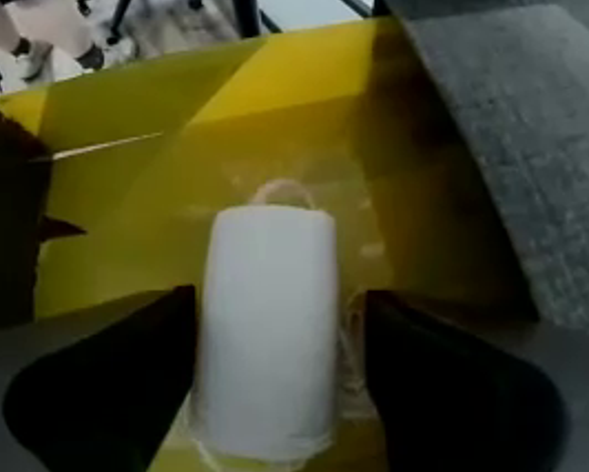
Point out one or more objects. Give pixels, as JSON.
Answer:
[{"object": "open yellow box", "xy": [229, 100]}]

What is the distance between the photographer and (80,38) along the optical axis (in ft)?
2.949

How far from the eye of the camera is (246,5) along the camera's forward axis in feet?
1.755

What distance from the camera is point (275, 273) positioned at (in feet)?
0.302

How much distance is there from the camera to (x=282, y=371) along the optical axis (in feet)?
0.294

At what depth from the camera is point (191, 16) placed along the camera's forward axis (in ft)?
4.027

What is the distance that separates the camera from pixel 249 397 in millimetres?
89
